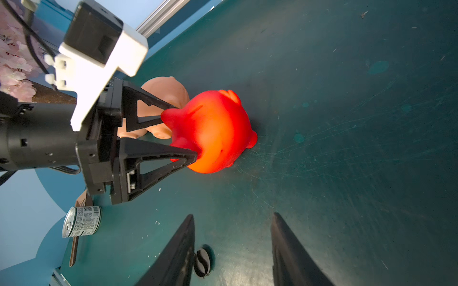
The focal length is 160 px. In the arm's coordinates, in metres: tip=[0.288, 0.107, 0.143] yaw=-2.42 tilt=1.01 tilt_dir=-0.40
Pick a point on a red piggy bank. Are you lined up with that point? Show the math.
Red piggy bank: at (210, 126)
Where the gripper would land, going straight down: (291, 217)
Offset right in the picture ≈ -0.059 m
Offset up in the picture ≈ 0.095 m
Picture right, in the arm's axes = (cos(yaw), sin(yaw)) = (cos(-2.42), sin(-2.42)) = (-0.751, -0.661)
Picture up, in the arm's axes = (-sin(yaw), cos(yaw)) = (0.661, -0.751)
Move = offset right * picture right + offset up * picture up = -0.059 * (-0.751, -0.661) + 0.095 * (0.661, -0.751) = (0.107, -0.032) m
New position = tip + move = (0.288, 0.107) + (0.107, -0.032) = (0.395, 0.075) m
Length of the move = sqrt(0.107^2 + (-0.032)^2) = 0.112 m
Lined up (within 0.02 m)? 0.112 >= 0.02, so no
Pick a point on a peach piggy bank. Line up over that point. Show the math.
Peach piggy bank: at (164, 87)
Where the gripper would land, going straight down: (291, 217)
Offset right in the picture ≈ -0.186 m
Offset up in the picture ≈ 0.206 m
Picture right, in the arm's axes = (cos(yaw), sin(yaw)) = (cos(-2.42), sin(-2.42)) = (-0.751, -0.661)
Picture up, in the arm's axes = (-sin(yaw), cos(yaw)) = (0.661, -0.751)
Move = offset right * picture right + offset up * picture up = -0.186 * (-0.751, -0.661) + 0.206 * (0.661, -0.751) = (0.276, -0.032) m
New position = tip + move = (0.288, 0.107) + (0.276, -0.032) = (0.564, 0.075) m
Length of the move = sqrt(0.276^2 + (-0.032)^2) = 0.278 m
Already lined up (within 0.02 m)? 0.278 >= 0.02, so no
